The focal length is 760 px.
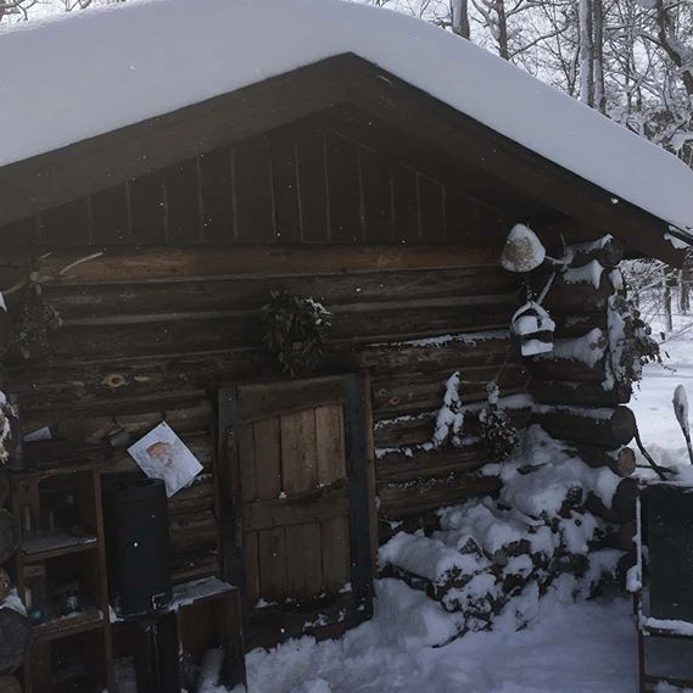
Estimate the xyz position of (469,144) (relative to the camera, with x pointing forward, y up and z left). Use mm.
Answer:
(5206, 1389, -844)

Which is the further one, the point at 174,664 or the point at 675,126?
the point at 675,126

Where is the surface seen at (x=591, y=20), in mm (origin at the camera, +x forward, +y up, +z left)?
(12220, 5260, -3943)

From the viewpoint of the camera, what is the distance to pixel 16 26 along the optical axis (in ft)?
13.4

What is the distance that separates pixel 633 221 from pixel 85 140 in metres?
4.06

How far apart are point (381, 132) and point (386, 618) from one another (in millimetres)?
3715

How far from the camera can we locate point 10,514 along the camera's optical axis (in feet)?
13.0

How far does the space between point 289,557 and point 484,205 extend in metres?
3.31

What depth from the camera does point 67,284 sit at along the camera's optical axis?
4.85 meters

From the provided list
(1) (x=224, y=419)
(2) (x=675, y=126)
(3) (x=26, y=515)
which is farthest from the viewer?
(2) (x=675, y=126)

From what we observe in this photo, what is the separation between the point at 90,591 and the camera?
448 cm

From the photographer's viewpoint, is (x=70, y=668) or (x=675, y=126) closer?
(x=70, y=668)

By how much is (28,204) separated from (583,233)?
4259 millimetres

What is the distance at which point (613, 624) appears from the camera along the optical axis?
5.99 m

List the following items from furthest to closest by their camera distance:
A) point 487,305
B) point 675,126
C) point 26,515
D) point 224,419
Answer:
1. point 675,126
2. point 487,305
3. point 224,419
4. point 26,515

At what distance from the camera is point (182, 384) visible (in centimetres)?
535

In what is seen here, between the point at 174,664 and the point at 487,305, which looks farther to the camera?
the point at 487,305

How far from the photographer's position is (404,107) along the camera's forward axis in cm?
492

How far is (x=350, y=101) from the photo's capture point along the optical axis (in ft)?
15.8

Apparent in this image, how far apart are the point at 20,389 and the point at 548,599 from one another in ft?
14.3

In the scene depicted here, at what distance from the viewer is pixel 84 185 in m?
4.06

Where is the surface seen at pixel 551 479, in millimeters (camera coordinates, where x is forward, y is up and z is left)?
(6404, -1108, -1709)

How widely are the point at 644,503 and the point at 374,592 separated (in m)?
2.19
